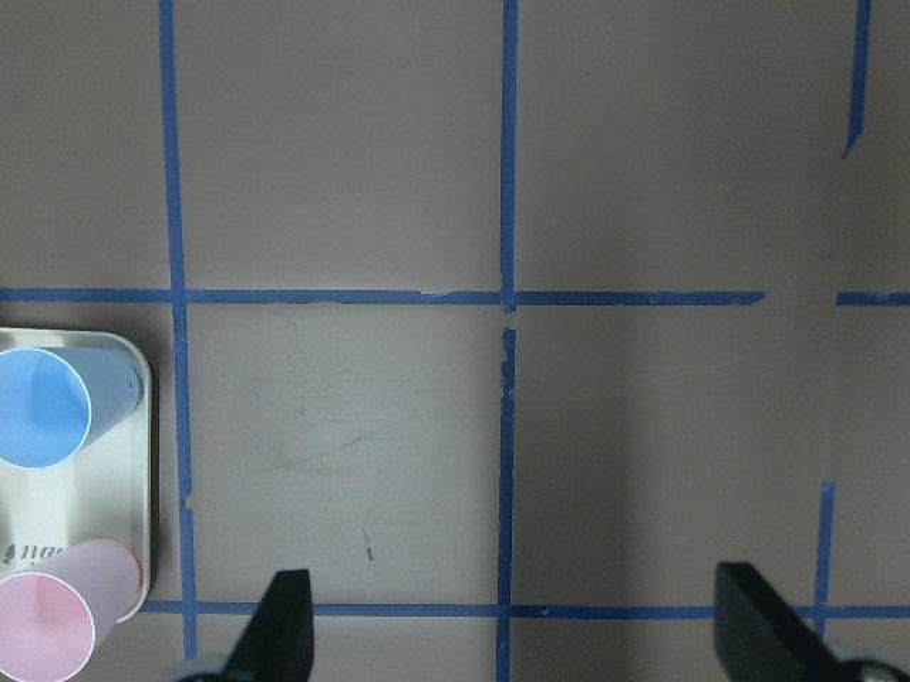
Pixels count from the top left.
**Question:** Is the tray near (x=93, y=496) positioned less than 600 millimeters from the arm's fingertips?
**Answer:** Yes.

**Question:** Is the cup near (x=64, y=397) positioned less than 1000 millimeters from the arm's fingertips?
**Answer:** Yes.

